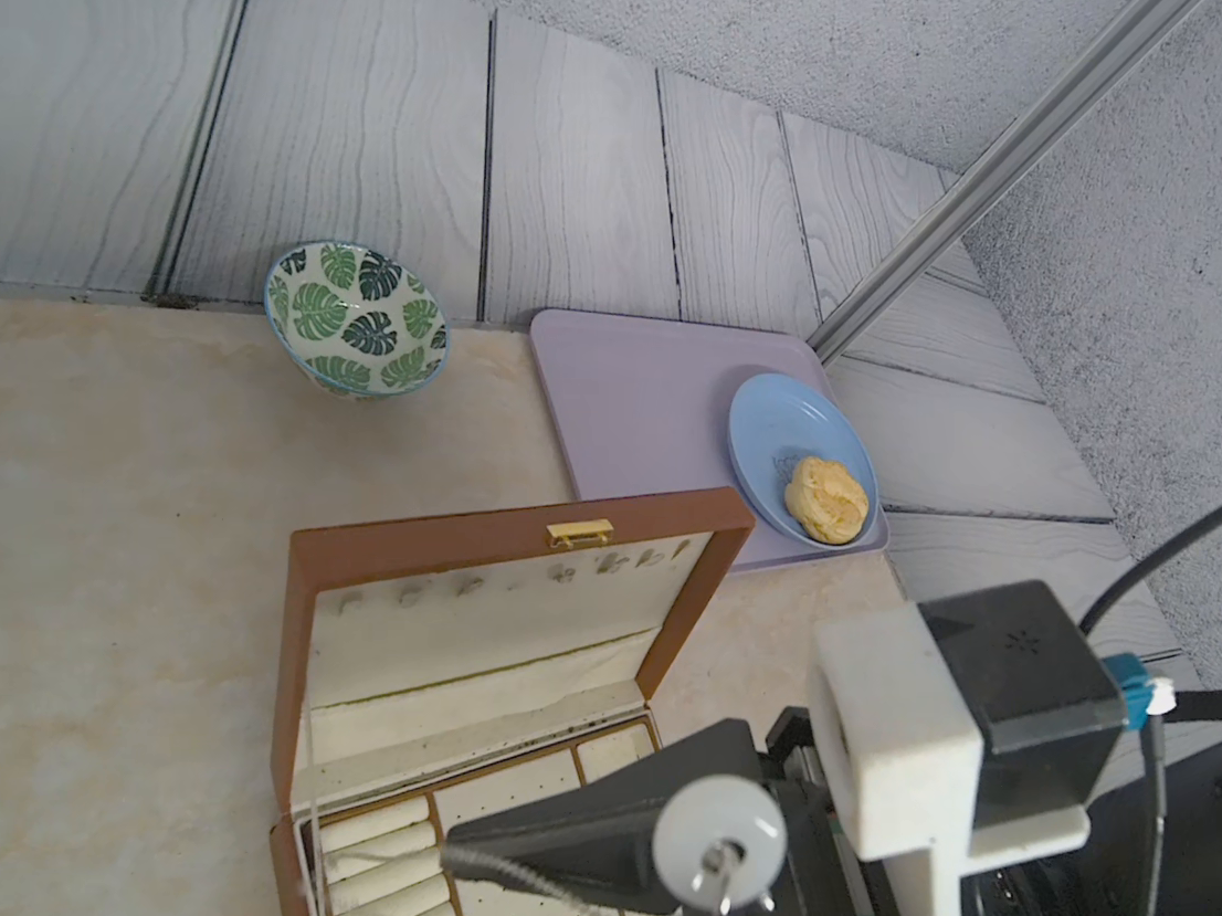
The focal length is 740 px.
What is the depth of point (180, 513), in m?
0.461
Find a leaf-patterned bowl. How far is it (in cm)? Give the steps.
Location: (355, 318)
Edges: (317, 381), (392, 260)
Span in pixels = sqrt((392 - 317)^2 + (381 - 260)^2) = 142 px
True span ≈ 10.6 cm
Depth = focal length * true span / span in pixels = 740 * 10.6 / 142 = 55.2 cm
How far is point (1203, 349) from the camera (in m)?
0.664
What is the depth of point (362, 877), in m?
0.382
